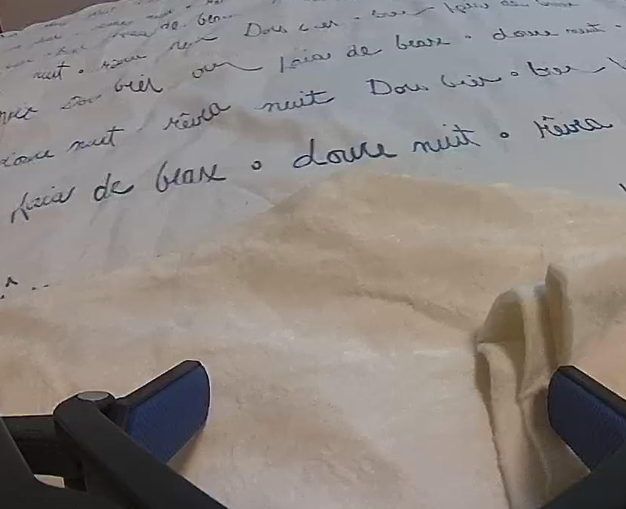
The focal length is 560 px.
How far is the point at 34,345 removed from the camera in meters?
0.176

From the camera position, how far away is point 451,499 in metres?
0.134

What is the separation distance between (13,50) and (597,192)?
0.575m

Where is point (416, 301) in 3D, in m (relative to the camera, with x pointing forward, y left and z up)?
(0.181, -0.034, -0.015)

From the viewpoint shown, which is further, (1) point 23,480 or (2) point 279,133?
(2) point 279,133

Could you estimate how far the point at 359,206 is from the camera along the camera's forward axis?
0.199 metres

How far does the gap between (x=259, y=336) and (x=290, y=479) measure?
0.049 m

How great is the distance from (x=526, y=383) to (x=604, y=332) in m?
0.029

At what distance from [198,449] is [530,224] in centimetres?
13.2

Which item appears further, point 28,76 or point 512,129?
point 28,76

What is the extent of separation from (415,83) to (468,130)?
0.065 m

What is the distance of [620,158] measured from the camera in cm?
23.9

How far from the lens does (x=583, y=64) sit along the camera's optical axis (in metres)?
0.317

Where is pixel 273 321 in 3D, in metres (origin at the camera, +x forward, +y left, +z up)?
(0.180, 0.013, -0.022)

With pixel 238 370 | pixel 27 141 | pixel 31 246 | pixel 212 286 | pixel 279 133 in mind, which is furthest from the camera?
pixel 27 141

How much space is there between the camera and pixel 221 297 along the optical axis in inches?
7.42

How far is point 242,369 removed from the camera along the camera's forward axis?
16.7 centimetres

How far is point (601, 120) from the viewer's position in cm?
26.5

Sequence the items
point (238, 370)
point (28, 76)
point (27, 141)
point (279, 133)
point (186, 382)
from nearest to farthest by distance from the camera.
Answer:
1. point (186, 382)
2. point (238, 370)
3. point (279, 133)
4. point (27, 141)
5. point (28, 76)

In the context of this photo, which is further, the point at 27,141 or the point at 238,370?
the point at 27,141

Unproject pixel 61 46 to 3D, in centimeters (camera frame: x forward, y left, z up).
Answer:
(48.9, 25.4, 20.0)

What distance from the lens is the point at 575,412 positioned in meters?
0.113

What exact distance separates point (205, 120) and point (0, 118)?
19.1 cm
